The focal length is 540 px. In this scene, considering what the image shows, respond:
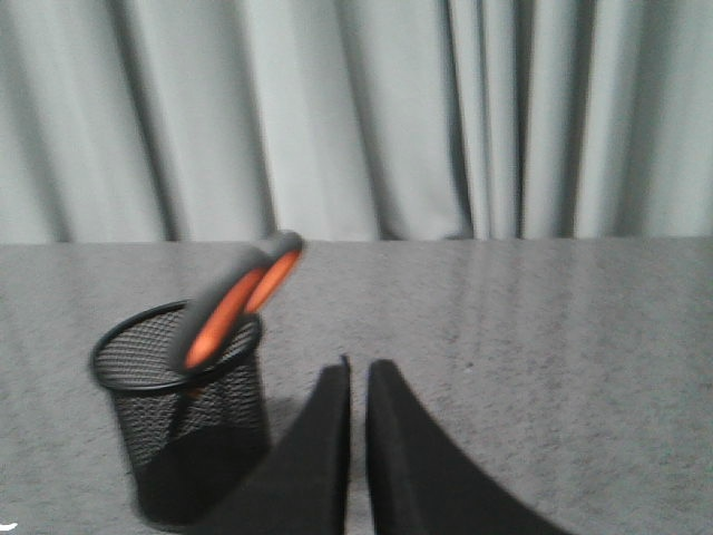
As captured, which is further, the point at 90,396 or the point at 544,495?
the point at 90,396

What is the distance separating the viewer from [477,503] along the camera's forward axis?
65 mm

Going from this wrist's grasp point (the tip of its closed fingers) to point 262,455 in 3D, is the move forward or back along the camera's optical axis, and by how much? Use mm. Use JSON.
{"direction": "forward", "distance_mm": 194}

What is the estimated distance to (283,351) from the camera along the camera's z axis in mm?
447

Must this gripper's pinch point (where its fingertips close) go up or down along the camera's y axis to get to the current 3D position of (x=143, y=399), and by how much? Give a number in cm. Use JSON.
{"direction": "down", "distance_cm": 3.5}

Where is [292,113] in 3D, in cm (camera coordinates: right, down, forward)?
(-7.8, -16.2, 62.2)

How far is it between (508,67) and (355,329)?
1.086 feet

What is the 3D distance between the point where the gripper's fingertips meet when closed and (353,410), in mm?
263

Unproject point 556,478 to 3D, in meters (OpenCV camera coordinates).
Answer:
(0.108, 0.123, 0.305)

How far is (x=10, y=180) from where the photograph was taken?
721 mm

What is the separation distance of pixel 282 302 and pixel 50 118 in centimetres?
43.6

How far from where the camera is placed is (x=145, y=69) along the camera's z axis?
658 mm

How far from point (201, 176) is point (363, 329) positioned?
1.073 ft

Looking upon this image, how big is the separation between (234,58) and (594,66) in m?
0.398

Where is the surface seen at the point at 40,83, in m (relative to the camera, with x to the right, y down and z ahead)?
(-0.408, -0.220, 0.701)

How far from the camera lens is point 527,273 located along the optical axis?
1.781 feet

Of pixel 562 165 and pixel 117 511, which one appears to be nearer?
pixel 117 511

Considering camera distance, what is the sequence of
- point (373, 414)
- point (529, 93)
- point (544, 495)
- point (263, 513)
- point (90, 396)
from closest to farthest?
1. point (263, 513)
2. point (373, 414)
3. point (544, 495)
4. point (90, 396)
5. point (529, 93)

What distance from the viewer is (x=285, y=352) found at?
0.447m

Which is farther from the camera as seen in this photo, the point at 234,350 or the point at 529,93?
the point at 529,93

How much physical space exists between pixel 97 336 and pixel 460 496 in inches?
19.73

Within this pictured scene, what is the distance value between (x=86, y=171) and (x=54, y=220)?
9.3 cm

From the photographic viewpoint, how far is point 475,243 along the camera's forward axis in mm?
620

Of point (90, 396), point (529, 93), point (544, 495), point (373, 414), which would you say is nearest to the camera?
point (373, 414)

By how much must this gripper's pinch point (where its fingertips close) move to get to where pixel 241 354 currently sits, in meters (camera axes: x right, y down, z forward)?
(-0.060, 0.018, 0.155)

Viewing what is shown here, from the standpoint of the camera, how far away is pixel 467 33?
57.5cm

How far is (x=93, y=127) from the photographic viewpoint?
2.164 feet
